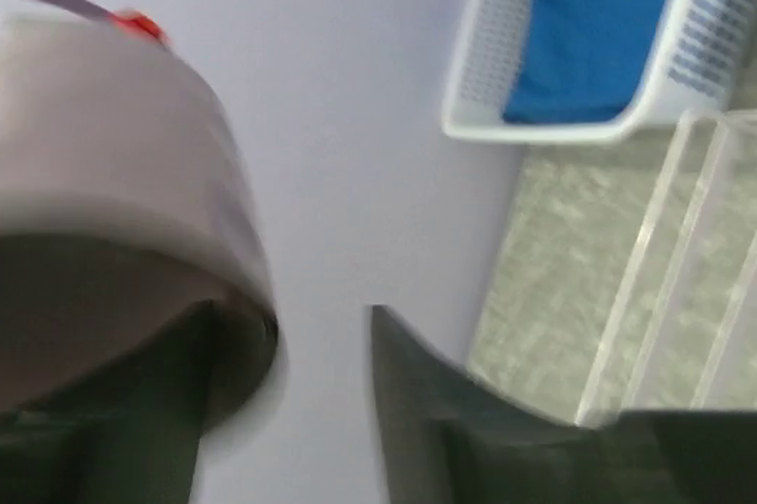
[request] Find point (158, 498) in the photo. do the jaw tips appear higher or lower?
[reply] higher
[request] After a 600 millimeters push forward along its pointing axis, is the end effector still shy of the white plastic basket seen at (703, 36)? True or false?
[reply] false
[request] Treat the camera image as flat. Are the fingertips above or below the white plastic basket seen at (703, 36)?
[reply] below
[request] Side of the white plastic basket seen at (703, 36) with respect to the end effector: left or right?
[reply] right
